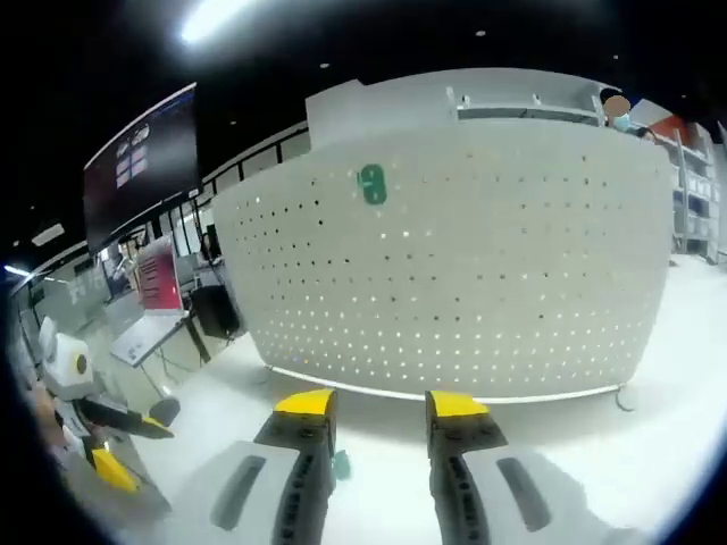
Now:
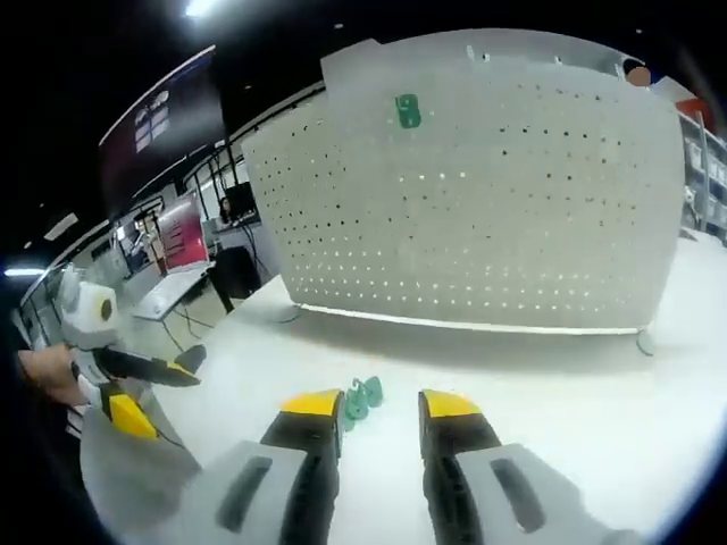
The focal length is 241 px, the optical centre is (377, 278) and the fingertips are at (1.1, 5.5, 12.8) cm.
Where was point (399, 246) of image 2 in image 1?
[373, 309]
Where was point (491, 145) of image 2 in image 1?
[464, 203]
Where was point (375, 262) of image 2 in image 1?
[350, 325]
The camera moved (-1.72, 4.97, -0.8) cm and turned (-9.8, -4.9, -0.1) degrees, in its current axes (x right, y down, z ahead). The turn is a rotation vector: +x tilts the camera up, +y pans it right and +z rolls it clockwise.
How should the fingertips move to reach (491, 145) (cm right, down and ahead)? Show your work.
Same point in image 1: (464, 203)
Lens distortion: too large to triangulate
Depth ≈ 21.4 cm
Right of the camera ≈ 12.5 cm
Down from the camera ≈ -14.7 cm
From the fingertips = (right, down, depth) − fingertips = (12.5, -14.7, 21.4) − (1.1, 5.5, 12.8) = (11.4, -20.2, 8.6) cm
Between the fingers? no
